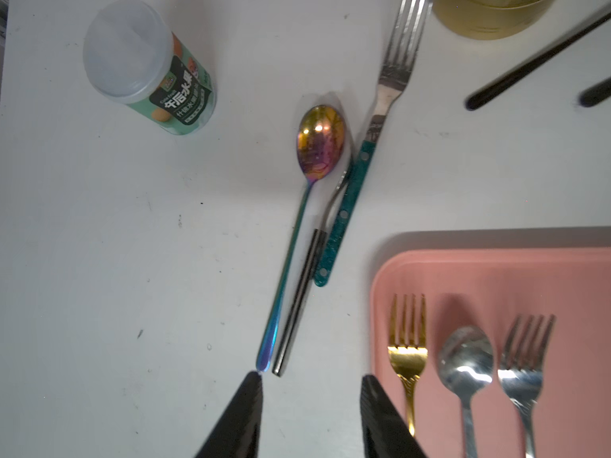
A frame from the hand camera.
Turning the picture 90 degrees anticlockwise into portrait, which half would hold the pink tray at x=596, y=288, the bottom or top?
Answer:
top
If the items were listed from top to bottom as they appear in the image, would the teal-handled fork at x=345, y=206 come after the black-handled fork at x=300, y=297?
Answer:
no
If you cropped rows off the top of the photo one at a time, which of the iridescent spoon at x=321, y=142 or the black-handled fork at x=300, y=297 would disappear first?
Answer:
the iridescent spoon
